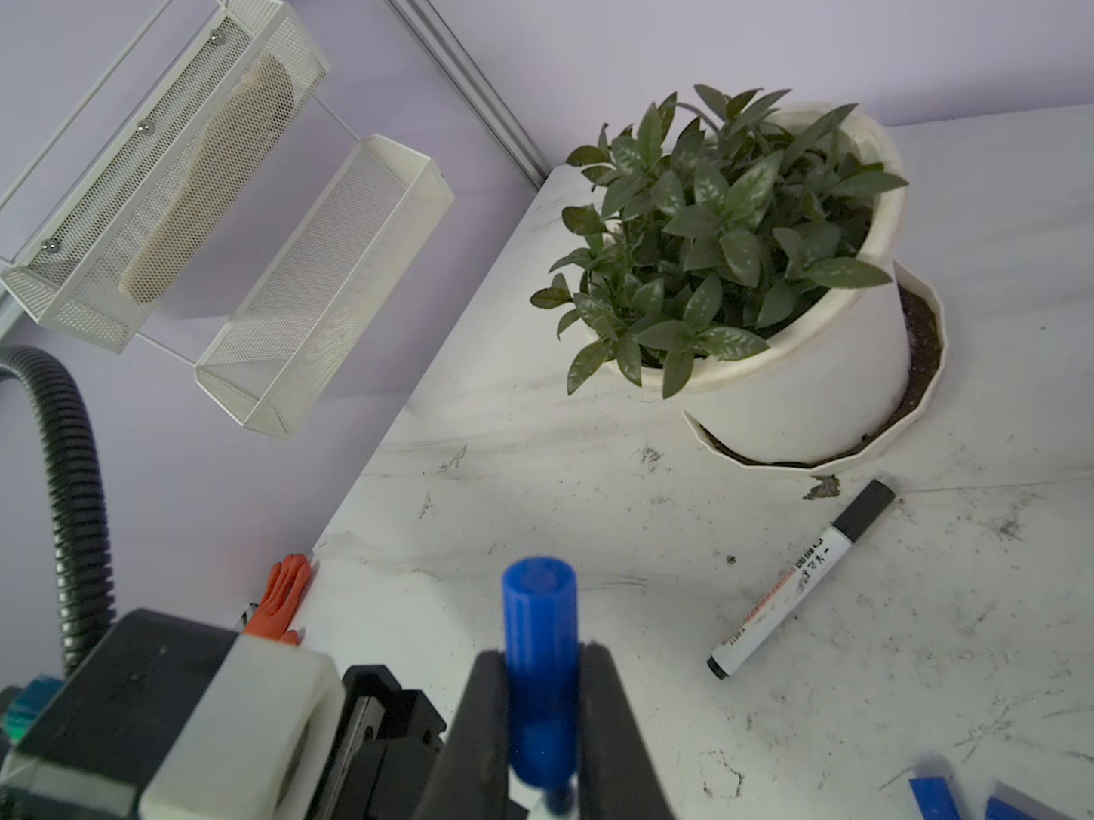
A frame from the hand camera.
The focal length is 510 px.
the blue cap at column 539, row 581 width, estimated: 1.1 cm
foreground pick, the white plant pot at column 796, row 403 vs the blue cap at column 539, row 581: the blue cap
